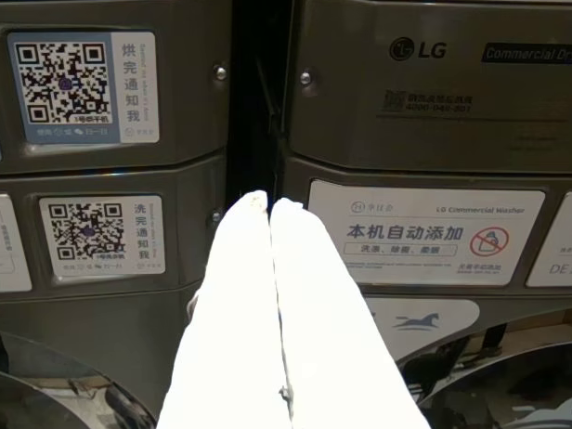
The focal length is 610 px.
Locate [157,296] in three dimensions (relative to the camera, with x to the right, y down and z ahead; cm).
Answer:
(-12.2, 7.6, 55.7)

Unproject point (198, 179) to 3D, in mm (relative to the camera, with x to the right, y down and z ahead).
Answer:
(-74, -28, 498)

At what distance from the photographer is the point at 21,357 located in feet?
1.926

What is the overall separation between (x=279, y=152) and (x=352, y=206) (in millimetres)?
75

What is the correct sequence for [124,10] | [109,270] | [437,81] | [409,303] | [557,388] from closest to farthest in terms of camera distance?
1. [124,10]
2. [437,81]
3. [109,270]
4. [409,303]
5. [557,388]

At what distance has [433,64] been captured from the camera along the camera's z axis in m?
0.446

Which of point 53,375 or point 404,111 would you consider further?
point 53,375

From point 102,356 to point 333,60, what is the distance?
1.182 ft

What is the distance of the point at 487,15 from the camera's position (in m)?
0.429

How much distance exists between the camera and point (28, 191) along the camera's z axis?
1.517 feet

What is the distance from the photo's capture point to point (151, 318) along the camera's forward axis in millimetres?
572

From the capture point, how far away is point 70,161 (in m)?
0.453

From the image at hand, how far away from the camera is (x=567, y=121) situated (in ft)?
1.588

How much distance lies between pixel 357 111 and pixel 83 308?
0.302 metres

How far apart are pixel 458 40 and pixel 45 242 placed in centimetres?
35.3

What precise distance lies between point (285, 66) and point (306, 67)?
2.9 centimetres

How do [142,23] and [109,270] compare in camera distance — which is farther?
[109,270]

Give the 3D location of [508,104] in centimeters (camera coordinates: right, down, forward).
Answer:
(15.8, -7.9, 47.0)

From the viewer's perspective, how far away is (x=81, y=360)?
0.587 meters

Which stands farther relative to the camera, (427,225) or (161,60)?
(427,225)

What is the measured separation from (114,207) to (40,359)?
21.8 cm

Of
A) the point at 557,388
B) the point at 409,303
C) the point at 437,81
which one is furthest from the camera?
the point at 557,388

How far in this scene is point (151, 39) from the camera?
1.364 ft
